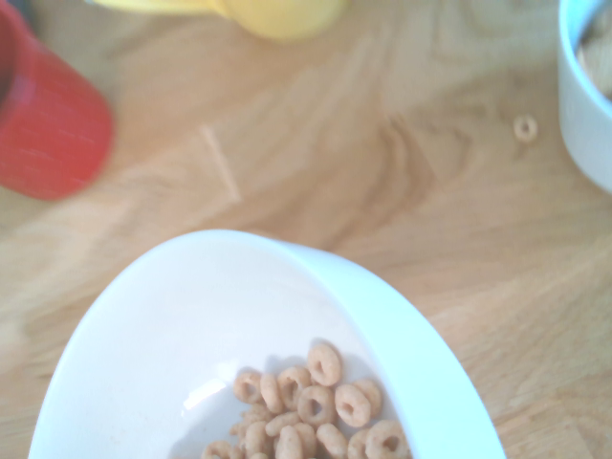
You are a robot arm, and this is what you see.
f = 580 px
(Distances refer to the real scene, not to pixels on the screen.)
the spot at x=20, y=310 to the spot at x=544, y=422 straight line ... 29.3 centimetres.
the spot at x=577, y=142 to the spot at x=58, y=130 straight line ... 25.7 centimetres.
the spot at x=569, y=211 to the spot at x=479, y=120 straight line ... 6.4 centimetres.
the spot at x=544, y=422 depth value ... 26.6 centimetres.
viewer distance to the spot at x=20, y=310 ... 34.8 centimetres.
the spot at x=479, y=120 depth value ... 30.3 centimetres.
